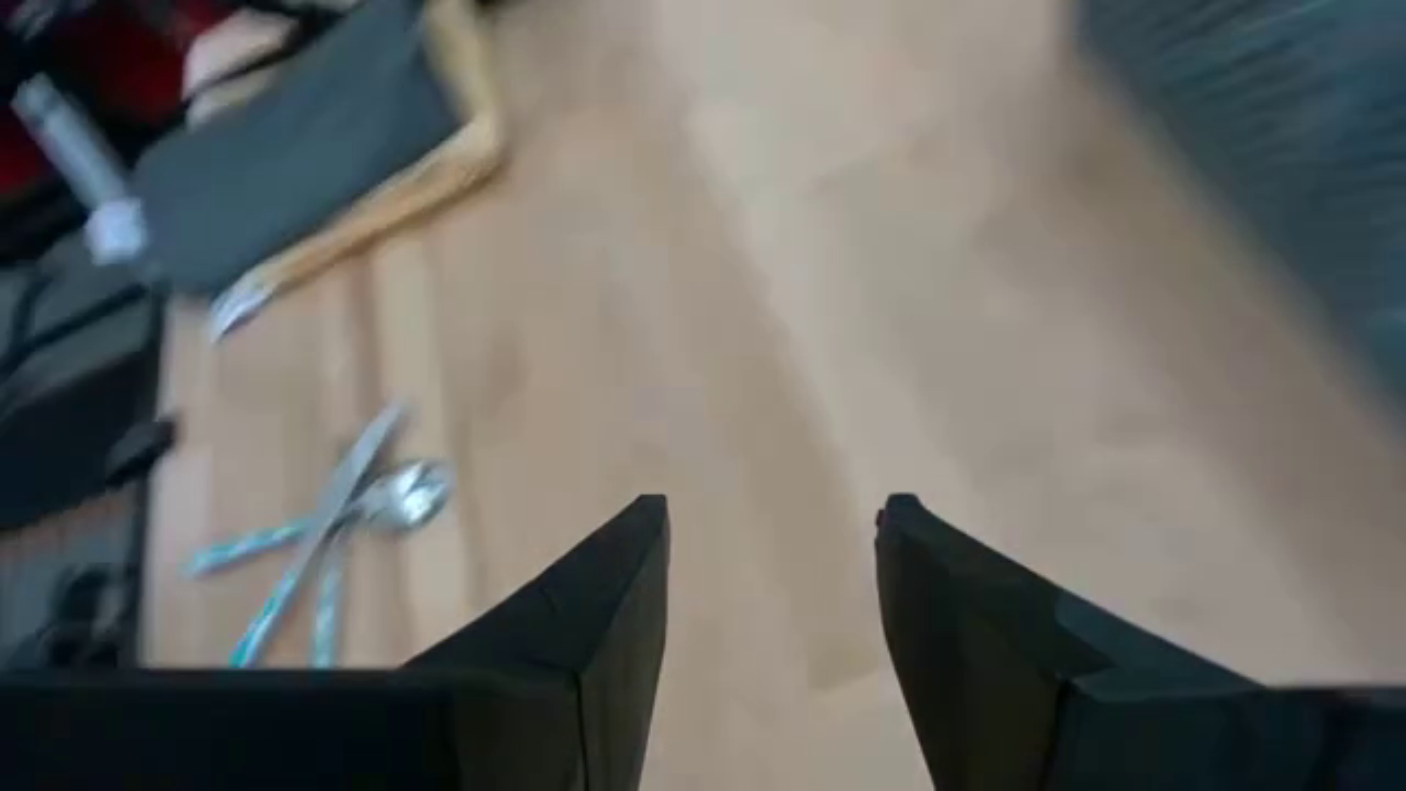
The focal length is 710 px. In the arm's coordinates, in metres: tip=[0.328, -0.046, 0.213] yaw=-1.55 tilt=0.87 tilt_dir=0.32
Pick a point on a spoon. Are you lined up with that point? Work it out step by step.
Spoon: at (403, 497)
Where the gripper would land, going straight down: (906, 663)
Gap right in the image ≈ -0.263 m
Gap up in the image ≈ 0.093 m
Image right, in the arm's axes = (cos(yaw), sin(yaw)) = (cos(-1.55), sin(-1.55)) = (0.021, -1.000)
Image up, in the arm's axes = (-sin(yaw), cos(yaw)) = (1.000, 0.021)
Move = gap right × image right + gap up × image up = -0.263 × (0.021, -1.000) + 0.093 × (1.000, 0.021) = (0.087, 0.265) m
Goal = tip + move = (0.328, -0.046) + (0.087, 0.265) = (0.415, 0.219) m
Length of the move = √(0.087² + 0.265²) = 0.279 m
Lined up (within 0.02 m)? 0.279 ≥ 0.02, so no
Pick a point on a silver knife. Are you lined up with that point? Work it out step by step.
Silver knife: at (354, 464)
Where the gripper would land, going straight down: (906, 663)
Gap right in the image ≈ -0.300 m
Gap up in the image ≈ 0.116 m
Image right, in the arm's axes = (cos(yaw), sin(yaw)) = (cos(-1.55), sin(-1.55)) = (0.021, -1.000)
Image up, in the arm's axes = (-sin(yaw), cos(yaw)) = (1.000, 0.021)
Move = gap right × image right + gap up × image up = -0.300 × (0.021, -1.000) + 0.116 × (1.000, 0.021) = (0.110, 0.302) m
Goal = tip + move = (0.328, -0.046) + (0.110, 0.302) = (0.438, 0.256) m
Length of the move = √(0.110² + 0.302²) = 0.321 m
Lined up (within 0.02 m)? 0.321 ≥ 0.02, so no
